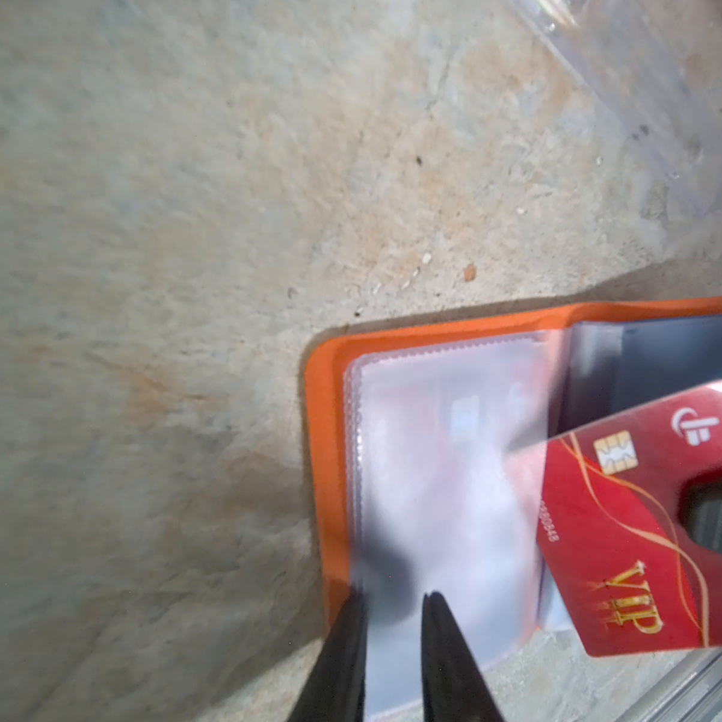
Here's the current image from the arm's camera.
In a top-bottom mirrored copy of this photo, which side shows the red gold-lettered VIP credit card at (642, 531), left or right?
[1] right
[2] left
1
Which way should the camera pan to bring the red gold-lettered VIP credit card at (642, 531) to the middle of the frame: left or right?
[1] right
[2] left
1
